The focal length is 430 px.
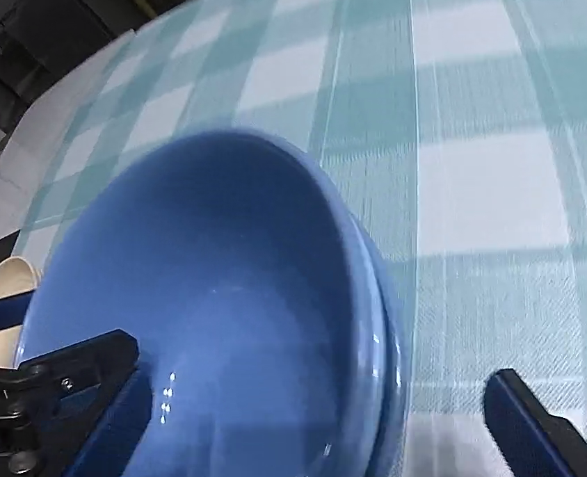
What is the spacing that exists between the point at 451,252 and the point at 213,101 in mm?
264

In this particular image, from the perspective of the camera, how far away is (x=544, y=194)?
0.18 m

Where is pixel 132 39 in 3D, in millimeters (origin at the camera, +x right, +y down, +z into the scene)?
(-271, -334, 623)

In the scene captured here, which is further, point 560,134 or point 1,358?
point 1,358

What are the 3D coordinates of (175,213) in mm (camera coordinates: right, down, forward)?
(-52, -11, 182)

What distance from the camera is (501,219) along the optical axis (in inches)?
7.48

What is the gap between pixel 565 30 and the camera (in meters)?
0.23

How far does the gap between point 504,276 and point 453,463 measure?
8.6 cm

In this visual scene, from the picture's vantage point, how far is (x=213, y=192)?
0.566 ft

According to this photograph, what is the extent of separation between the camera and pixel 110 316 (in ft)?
0.61

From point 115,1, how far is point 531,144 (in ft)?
7.31

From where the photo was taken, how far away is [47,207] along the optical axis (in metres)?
0.45

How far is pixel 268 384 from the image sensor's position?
16.9 cm

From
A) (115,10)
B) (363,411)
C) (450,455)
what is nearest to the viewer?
(363,411)

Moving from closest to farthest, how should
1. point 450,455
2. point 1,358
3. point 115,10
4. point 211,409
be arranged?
point 450,455 < point 211,409 < point 1,358 < point 115,10

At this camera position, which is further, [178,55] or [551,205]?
[178,55]

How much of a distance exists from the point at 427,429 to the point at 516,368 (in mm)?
45

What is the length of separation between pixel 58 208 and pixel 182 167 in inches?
13.65

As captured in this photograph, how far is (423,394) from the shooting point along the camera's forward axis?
6.61 inches

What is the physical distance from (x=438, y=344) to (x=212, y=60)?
37.0cm

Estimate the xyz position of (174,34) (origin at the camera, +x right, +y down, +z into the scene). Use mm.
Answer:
(-166, -282, 527)

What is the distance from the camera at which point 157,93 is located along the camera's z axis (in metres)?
0.44

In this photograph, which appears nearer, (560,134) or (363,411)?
(363,411)
